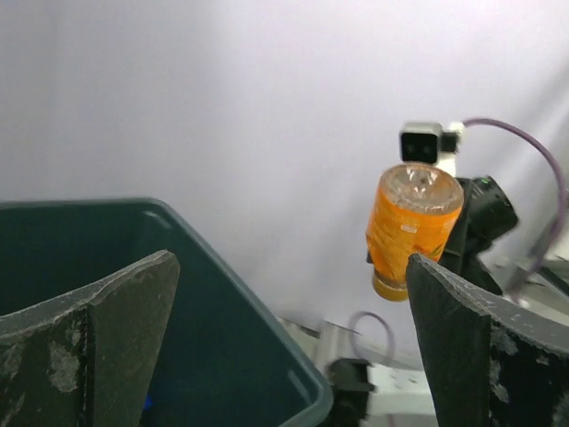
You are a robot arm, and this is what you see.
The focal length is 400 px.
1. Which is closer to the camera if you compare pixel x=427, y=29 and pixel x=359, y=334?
Pixel x=427, y=29
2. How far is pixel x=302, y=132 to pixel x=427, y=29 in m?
0.29 m
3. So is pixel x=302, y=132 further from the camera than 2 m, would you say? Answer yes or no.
No
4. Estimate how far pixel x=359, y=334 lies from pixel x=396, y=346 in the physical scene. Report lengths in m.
0.09 m
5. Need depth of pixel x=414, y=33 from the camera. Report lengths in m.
0.70 m
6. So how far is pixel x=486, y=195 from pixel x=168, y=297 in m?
0.41 m
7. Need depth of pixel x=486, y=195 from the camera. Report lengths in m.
0.45 m
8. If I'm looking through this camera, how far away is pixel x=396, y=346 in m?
0.91 m
